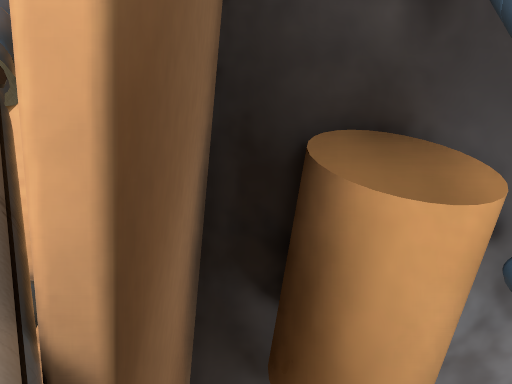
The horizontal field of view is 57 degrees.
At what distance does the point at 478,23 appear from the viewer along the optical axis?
15.7 centimetres

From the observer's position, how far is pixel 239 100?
16.8cm

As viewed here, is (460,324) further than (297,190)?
Yes

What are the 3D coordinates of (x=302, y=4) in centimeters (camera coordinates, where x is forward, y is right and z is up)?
(15.5, 1.5, 6.1)

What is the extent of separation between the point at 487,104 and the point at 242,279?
11.6 cm

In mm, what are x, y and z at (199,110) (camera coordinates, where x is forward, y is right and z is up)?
(114, -14, 20)

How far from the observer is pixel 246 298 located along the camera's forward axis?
205mm

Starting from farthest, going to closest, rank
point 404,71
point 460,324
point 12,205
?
point 460,324, point 404,71, point 12,205

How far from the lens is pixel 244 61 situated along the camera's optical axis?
16.3 centimetres

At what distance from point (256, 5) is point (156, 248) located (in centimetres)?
11.1

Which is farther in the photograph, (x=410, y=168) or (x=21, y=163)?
(x=21, y=163)

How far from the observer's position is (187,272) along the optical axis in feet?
0.439

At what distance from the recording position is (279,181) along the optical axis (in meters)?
0.182

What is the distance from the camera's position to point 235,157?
0.178m

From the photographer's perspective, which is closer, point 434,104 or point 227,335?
point 434,104

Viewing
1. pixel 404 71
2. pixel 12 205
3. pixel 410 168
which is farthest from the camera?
pixel 404 71

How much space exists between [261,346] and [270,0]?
5.76 inches

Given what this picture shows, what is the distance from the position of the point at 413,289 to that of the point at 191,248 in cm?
6.4

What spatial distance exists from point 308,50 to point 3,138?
118mm

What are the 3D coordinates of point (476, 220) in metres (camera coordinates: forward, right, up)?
(0.124, 0.058, -0.007)

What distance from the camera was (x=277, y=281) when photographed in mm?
201

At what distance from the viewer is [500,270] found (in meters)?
0.198
